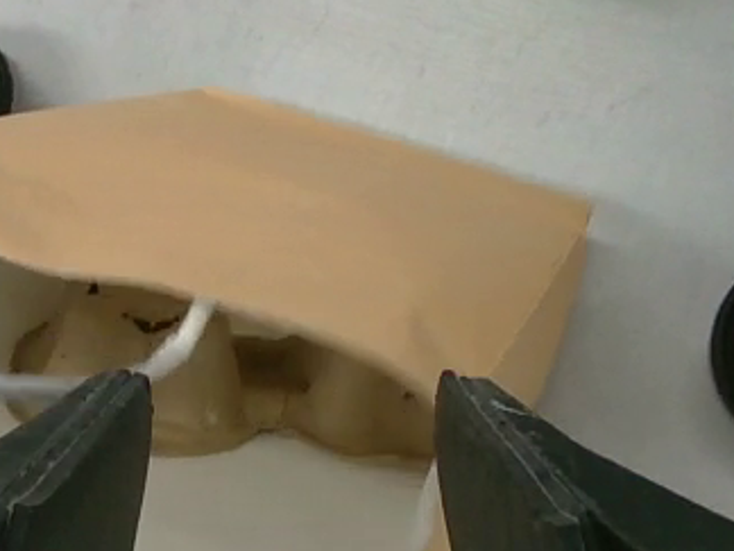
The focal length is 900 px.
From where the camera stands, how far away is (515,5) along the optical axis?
49.2 cm

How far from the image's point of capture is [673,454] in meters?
0.44

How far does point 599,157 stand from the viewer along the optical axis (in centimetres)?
47.1

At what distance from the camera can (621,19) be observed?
48.0cm

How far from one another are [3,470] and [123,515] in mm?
40

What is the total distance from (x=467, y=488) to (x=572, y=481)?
0.110 feet

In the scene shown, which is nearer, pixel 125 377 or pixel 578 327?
pixel 125 377

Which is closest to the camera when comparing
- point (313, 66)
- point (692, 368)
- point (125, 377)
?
point (125, 377)

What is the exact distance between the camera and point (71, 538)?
0.10m

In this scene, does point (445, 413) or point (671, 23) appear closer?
point (445, 413)

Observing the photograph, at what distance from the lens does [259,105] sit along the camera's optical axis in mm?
509

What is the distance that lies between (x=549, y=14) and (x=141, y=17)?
245 mm

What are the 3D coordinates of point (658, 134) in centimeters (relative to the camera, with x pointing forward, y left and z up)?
(46.7, -14.8, 7.2)

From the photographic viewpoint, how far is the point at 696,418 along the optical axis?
44.4cm

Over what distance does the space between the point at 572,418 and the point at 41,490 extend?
0.39 m

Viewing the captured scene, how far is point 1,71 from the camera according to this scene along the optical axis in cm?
51.1

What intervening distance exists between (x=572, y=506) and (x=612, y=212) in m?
0.40

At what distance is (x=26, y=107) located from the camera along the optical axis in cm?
54.4

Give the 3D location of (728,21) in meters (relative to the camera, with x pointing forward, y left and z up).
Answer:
(0.469, -0.186, 0.131)

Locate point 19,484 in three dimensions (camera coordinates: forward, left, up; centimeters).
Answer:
(8.8, 3.5, -2.1)

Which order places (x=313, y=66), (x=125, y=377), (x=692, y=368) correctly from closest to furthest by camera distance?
(x=125, y=377) < (x=692, y=368) < (x=313, y=66)

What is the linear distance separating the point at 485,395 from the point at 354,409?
258 mm
